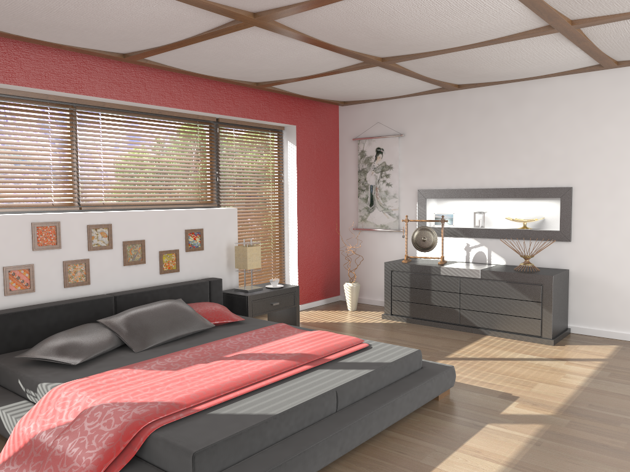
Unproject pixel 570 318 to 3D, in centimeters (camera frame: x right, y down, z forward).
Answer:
(241, 78, 515)

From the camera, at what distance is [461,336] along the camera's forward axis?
505 centimetres

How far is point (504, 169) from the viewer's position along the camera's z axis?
5.45 meters

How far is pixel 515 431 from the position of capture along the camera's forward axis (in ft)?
9.89

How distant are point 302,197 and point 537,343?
290 cm

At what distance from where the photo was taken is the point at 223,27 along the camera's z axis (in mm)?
3412

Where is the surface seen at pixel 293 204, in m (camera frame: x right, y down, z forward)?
(-0.24, -0.35, 6.20)

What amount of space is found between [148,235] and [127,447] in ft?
8.27

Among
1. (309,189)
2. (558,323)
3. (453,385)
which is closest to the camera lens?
(453,385)

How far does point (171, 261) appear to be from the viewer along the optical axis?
4764 mm

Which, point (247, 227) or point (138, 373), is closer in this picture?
point (138, 373)

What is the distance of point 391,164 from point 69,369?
416cm

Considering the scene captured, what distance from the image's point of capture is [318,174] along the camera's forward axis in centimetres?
644

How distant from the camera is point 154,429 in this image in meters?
2.33

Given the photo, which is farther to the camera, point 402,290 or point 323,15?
point 402,290

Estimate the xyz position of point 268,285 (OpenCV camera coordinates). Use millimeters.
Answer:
(-459, 489, 5392)

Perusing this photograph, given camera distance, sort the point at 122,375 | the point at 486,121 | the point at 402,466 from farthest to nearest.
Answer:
the point at 486,121 → the point at 122,375 → the point at 402,466

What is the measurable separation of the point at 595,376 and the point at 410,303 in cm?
200

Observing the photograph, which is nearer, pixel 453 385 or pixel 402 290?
pixel 453 385

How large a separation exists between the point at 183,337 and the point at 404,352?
5.05 ft

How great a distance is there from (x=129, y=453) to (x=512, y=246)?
4282 mm

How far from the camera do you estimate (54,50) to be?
158 inches

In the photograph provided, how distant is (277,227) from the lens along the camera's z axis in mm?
6212
